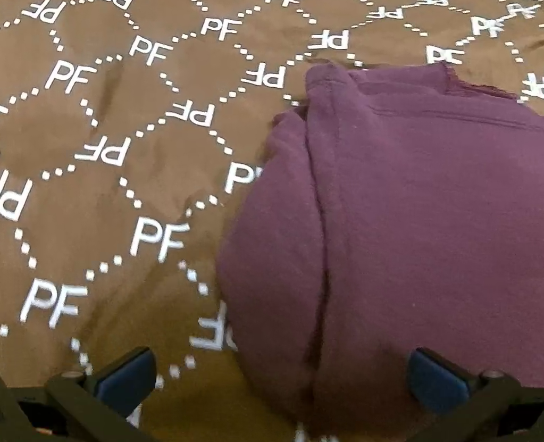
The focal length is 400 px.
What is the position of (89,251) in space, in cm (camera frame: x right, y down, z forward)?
(-10.1, 1.5, 20.2)

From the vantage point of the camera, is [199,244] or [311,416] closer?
[311,416]

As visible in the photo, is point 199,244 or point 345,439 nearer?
point 345,439

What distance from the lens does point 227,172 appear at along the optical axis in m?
0.252

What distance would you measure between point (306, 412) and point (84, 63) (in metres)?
0.271

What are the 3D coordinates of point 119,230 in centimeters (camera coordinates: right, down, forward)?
(-8.7, 0.4, 21.5)

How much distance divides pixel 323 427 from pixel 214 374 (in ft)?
0.184

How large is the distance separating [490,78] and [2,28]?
40.0 centimetres

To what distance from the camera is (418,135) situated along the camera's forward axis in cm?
24.4

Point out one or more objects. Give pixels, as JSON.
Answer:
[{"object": "small maroon garment", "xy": [481, 226]}]

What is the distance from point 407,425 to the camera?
0.484 feet

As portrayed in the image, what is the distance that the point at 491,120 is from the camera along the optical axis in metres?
0.255

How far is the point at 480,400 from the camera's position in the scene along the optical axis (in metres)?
0.076

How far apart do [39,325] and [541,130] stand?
354 mm

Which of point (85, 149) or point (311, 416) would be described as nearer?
point (311, 416)

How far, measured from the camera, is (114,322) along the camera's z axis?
18.4cm

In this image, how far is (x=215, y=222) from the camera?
0.746 ft

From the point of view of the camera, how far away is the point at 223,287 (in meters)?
0.195
